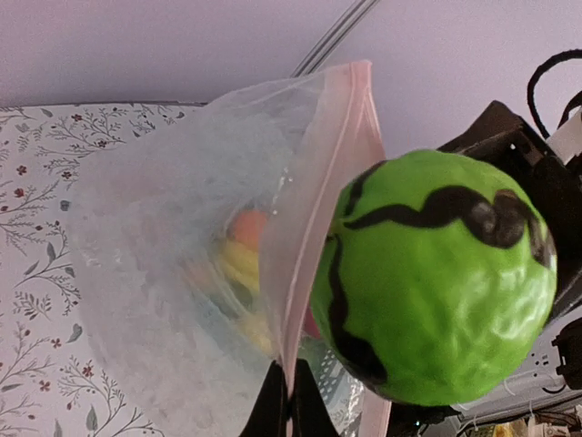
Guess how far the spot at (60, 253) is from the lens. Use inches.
12.9
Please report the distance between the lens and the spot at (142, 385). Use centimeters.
29.7
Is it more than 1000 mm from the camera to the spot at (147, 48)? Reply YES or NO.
NO
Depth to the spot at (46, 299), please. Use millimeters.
289
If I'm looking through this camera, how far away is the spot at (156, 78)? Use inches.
21.0
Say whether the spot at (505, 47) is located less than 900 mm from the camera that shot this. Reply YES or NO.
YES
